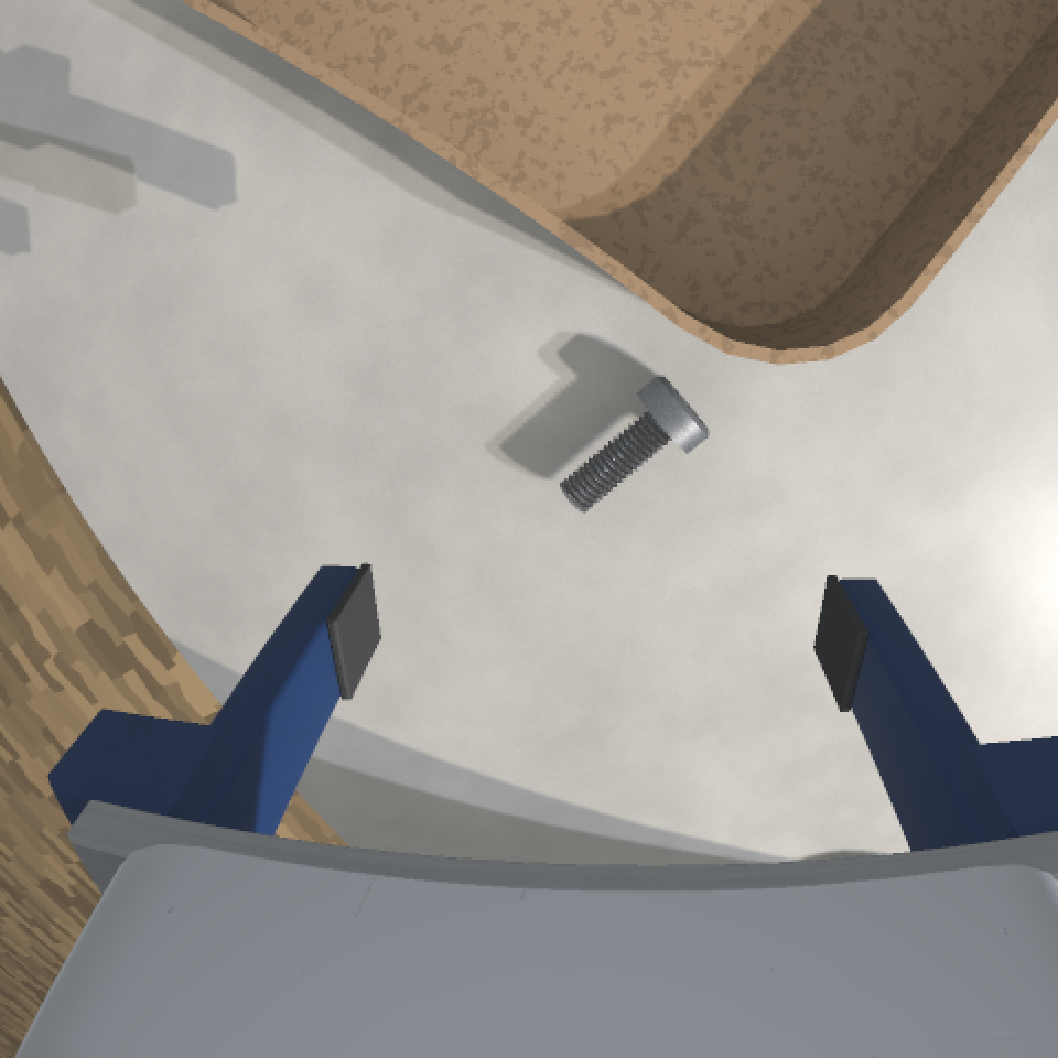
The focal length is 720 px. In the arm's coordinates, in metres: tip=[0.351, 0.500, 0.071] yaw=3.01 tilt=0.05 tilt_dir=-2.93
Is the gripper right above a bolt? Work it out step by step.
Bolt: pixel (638, 444)
Where the gripper would land: (586, 427)
Error right in the image ~ 0.015 m
Error up in the image ~ -0.001 m
Image right, in the arm's axes = (cos(yaw), sin(yaw)) = (cos(3.01), sin(3.01)) = (-0.991, 0.131)
Image up, in the arm's axes = (-sin(yaw), cos(yaw)) = (-0.131, -0.991)
Move = error right * image right + error up * image up = 0.015 * (-0.991, 0.131) + (-0.001) * (-0.131, -0.991) = (-0.015, 0.003) m
Goal = tip + move = (0.351, 0.500) + (-0.015, 0.003) = (0.336, 0.503) m
Distance to move = sqrt((-0.015)**2 + 0.003**2) = 0.015 m
Lined up (within 0.02 m)? 0.015 < 0.02, so yes
